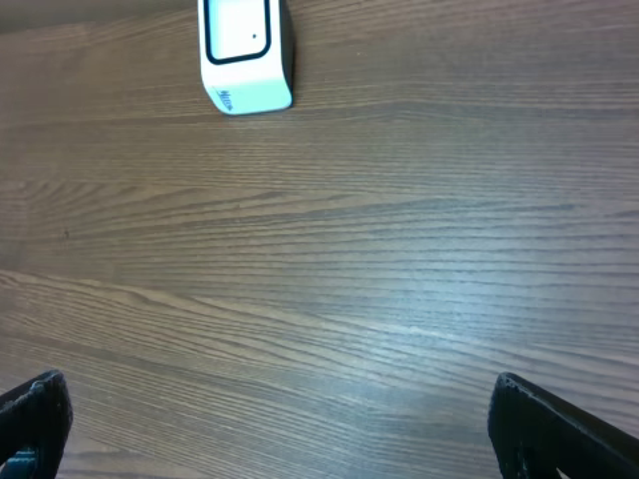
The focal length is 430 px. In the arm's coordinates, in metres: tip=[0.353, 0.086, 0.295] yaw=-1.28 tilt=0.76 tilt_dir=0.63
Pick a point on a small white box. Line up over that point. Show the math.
Small white box: pixel (245, 25)
Going straight down, the gripper lands at: (386, 369)
Gap right in the picture ≈ -0.112 m
Gap up in the picture ≈ 0.330 m
Picture right, in the arm's axes = (cos(yaw), sin(yaw)) = (cos(-1.28), sin(-1.28)) = (0.287, -0.958)
Picture up, in the arm's axes = (-sin(yaw), cos(yaw)) = (0.958, 0.287)
Move = gap right × picture right + gap up × picture up = -0.112 × (0.287, -0.958) + 0.330 × (0.958, 0.287) = (0.284, 0.202) m
Target = tip + move = (0.353, 0.086) + (0.284, 0.202) = (0.637, 0.288) m
Distance to move = √(0.284² + 0.202²) = 0.349 m
Lined up before the move (within 0.02 m)? 0.349 ≥ 0.02, so no
